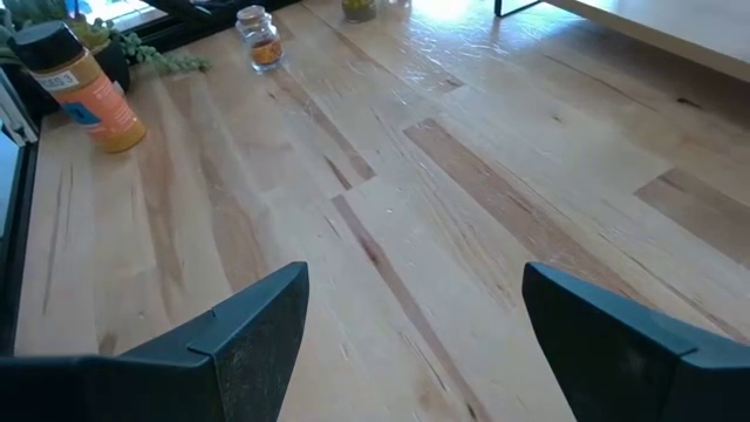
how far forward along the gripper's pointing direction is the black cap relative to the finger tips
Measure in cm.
Roughly 23.8 centimeters
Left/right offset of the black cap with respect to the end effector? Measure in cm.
Left 28.4 centimeters
